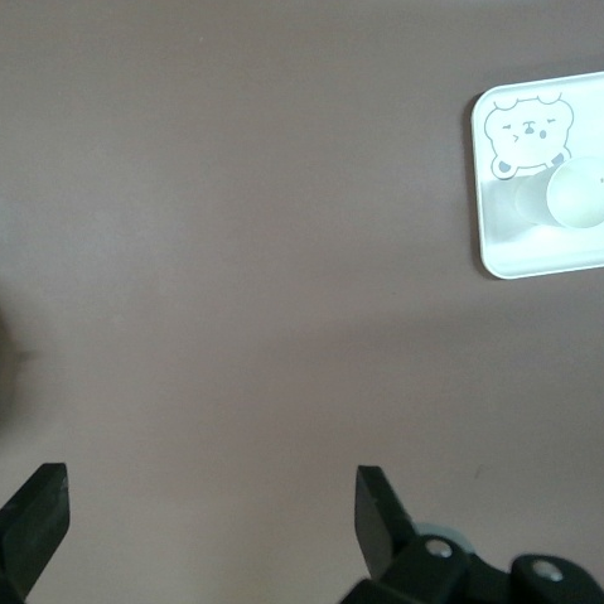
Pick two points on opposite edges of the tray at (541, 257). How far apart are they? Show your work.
Physical size ~ 22.2 cm
Opposite edges: (554, 78), (568, 269)
Size in the image = sqrt((568 - 554)**2 + (269 - 78)**2) = 192 px
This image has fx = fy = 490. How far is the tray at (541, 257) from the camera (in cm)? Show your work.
Distance from the camera = focal length * physical size / size in the image = 490 * 22.2 / 192 = 56.7 cm
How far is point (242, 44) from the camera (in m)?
0.558
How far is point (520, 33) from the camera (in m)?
0.553
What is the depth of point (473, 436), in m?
0.613
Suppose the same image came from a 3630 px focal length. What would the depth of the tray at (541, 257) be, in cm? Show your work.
Distance from the camera = focal length * physical size / size in the image = 3630 * 22.2 / 192 = 419.7 cm
